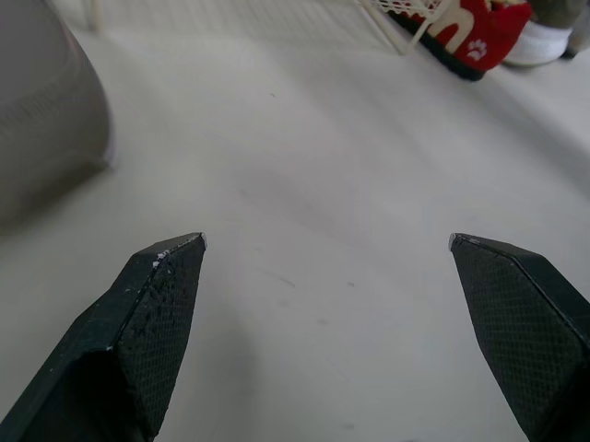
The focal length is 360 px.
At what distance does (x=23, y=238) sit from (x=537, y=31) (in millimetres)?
462

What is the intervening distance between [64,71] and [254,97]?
119 millimetres

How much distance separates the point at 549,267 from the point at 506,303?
0.44 inches

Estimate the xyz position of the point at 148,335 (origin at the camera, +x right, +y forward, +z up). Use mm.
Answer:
(-26, 65, -20)

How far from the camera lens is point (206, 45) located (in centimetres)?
22.8

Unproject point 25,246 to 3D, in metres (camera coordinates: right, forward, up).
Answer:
(-0.094, 0.126, -0.009)

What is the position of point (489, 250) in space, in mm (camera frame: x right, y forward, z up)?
(44, 82, -6)

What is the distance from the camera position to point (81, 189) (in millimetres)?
145

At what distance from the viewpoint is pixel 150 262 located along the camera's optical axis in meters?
0.071

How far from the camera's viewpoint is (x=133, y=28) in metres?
0.212

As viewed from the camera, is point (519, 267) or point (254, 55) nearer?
point (519, 267)

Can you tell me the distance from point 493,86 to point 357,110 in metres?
0.206

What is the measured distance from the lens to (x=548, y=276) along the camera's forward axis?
0.223ft

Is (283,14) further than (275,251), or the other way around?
(283,14)

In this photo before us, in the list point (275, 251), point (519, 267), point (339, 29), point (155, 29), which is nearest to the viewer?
point (519, 267)

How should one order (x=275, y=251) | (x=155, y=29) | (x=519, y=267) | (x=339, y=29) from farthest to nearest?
(x=339, y=29) > (x=155, y=29) > (x=275, y=251) > (x=519, y=267)

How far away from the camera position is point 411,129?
10.32 inches

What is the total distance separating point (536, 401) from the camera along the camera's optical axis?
66 mm

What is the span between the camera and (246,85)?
22.1 centimetres

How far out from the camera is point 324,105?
238mm

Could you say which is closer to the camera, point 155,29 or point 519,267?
point 519,267

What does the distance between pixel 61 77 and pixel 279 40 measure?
0.608 feet

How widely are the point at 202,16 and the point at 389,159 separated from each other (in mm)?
158
